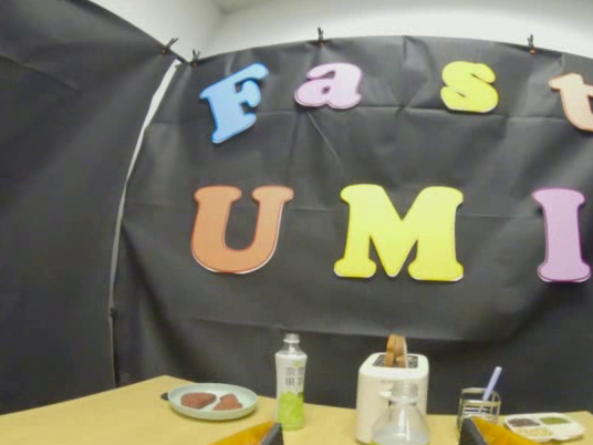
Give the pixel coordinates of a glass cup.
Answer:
(478, 406)

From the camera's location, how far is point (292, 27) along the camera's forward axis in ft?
4.394

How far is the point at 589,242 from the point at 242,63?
138.6 centimetres

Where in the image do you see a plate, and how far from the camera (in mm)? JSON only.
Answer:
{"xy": [212, 401], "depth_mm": 701}

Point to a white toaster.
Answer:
(391, 395)

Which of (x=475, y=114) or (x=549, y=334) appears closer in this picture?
(x=549, y=334)

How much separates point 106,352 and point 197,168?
2.494ft

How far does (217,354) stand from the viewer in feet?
3.048

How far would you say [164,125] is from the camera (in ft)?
4.220

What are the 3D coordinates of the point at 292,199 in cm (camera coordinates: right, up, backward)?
(-1.3, 7.4, -101.0)

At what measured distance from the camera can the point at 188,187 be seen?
1.149 metres

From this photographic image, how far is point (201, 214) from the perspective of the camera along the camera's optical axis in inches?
42.90

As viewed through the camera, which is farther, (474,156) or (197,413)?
(474,156)

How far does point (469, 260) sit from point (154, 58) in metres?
1.545

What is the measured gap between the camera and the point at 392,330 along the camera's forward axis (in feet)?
2.659

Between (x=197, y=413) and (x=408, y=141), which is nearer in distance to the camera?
(x=197, y=413)

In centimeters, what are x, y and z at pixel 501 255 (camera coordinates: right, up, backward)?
(50.0, -7.9, -77.1)

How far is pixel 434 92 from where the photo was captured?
3.217ft

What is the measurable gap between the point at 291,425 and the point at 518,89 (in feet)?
4.035

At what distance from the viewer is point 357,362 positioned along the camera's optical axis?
81.2cm

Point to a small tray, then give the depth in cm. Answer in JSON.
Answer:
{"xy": [543, 425], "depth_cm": 45.4}
